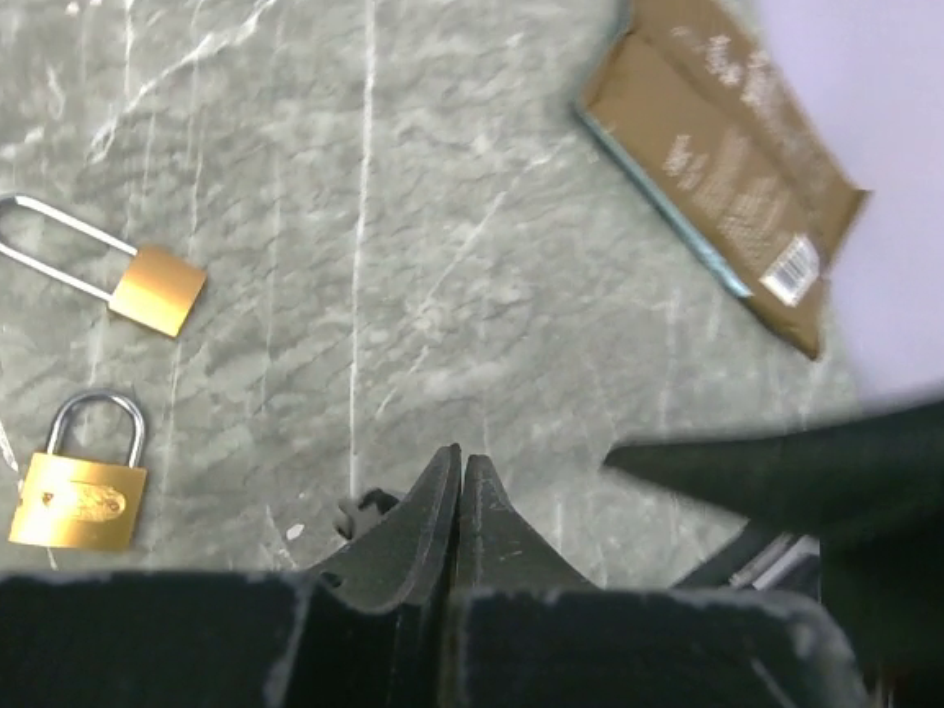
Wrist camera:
Taking its longest dimension, the brass padlock near (79, 502) measures about 5.7 cm.
The distance of the brass padlock near (79, 502) from the brown packet near (686, 100) is about 41.5 cm.
From where the picture was taken, the brown packet is about 42.7 cm away.
